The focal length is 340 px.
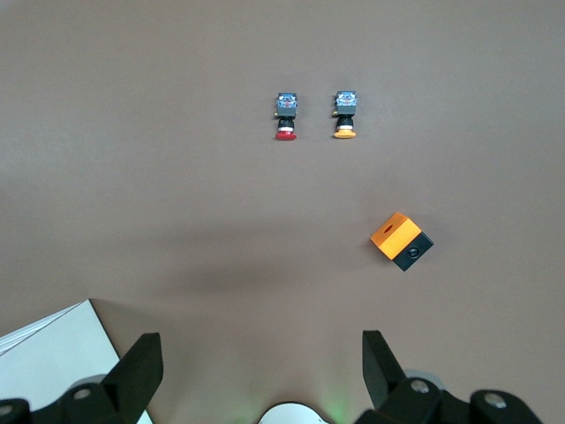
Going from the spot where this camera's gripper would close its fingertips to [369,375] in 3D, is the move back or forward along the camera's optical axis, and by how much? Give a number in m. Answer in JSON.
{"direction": "back", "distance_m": 0.030}

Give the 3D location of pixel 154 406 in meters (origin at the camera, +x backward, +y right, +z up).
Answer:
(-0.741, -0.286, -0.423)

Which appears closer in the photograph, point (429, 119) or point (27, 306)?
point (429, 119)

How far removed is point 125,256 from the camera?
689mm

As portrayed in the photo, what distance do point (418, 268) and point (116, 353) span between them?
2.123 ft

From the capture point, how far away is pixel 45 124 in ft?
2.142

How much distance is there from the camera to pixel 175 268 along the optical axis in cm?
68.9

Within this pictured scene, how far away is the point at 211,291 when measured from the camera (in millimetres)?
694

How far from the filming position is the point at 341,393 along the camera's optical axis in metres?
0.718

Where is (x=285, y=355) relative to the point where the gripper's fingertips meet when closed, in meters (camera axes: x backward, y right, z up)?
(-0.546, 0.013, -0.236)

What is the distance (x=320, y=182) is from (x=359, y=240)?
137 mm

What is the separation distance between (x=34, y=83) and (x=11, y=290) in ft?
1.392

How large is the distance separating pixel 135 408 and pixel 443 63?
680 millimetres

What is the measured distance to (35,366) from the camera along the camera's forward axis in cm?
52.8

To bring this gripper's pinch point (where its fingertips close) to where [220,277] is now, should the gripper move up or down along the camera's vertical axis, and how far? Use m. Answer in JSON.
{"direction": "down", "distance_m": 0.070}

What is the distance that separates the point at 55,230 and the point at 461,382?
0.889 meters

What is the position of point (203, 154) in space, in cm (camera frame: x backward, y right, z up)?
(-65.0, -15.4, 11.3)

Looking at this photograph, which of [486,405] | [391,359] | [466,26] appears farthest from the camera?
[466,26]

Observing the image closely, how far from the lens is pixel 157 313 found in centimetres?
70.5

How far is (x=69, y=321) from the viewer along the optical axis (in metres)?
0.624

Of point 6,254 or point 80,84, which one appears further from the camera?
point 6,254

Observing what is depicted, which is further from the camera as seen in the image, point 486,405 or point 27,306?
point 27,306

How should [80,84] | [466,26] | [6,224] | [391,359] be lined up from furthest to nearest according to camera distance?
[6,224]
[80,84]
[466,26]
[391,359]

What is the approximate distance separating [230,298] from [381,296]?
0.303 metres

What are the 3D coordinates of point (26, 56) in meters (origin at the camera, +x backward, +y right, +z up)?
(-0.635, -0.484, 0.295)

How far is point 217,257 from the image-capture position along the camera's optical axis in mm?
681

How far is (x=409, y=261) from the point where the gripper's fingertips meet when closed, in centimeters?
48.3
